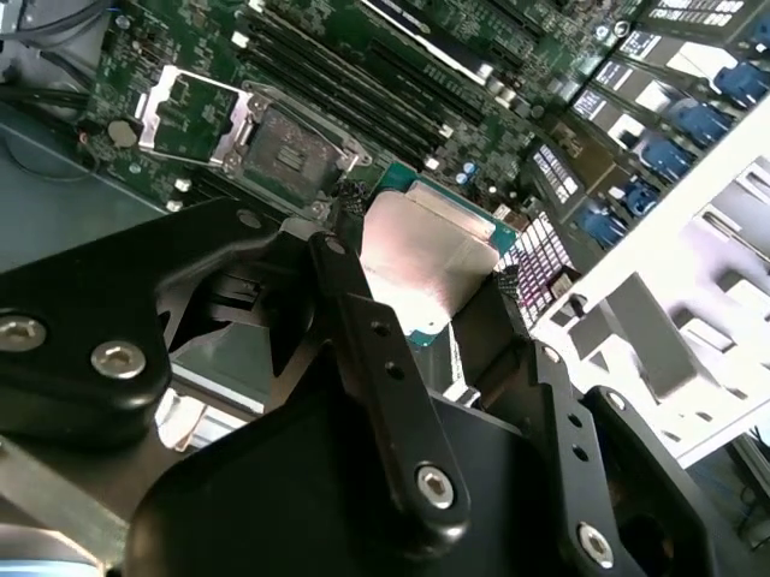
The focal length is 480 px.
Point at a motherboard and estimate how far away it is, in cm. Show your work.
Location: (292, 105)
Endpoints: (88, 109), (561, 109)
Span in pixels = 561 − 88 = 473 px
True span ≈ 33.5 cm
Distance = focal length × true span / span in pixels = 480 × 33.5 / 473 = 34.0 cm
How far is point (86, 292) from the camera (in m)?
0.070
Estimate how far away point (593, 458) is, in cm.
8.4
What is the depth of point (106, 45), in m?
0.314
